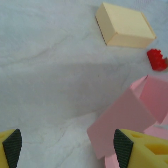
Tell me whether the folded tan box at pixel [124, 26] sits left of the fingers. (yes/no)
no
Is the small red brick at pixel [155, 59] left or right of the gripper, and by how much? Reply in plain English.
Something like 25.2 cm to the right.
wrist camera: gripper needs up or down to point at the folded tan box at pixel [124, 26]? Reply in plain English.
Shift up.
